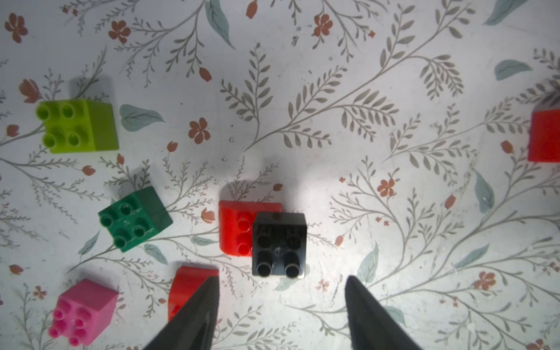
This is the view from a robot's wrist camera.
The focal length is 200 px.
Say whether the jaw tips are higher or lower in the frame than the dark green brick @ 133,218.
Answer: lower
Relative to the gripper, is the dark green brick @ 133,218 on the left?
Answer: yep
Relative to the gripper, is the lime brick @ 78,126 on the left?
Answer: yep
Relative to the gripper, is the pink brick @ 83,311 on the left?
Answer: yep
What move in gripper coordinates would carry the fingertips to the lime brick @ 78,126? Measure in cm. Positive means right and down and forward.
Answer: [-13.1, -5.7, 6.4]
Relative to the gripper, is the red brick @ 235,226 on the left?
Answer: yep
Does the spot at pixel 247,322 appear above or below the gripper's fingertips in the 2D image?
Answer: below
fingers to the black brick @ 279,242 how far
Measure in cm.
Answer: 2.3
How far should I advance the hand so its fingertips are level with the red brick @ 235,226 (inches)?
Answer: 1.6
